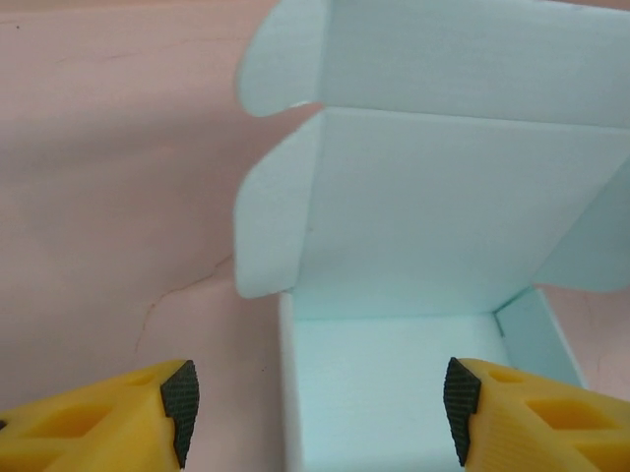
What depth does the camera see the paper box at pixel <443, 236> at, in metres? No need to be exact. 0.19
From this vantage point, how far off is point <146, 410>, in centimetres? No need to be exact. 7
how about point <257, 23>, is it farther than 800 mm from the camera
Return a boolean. False
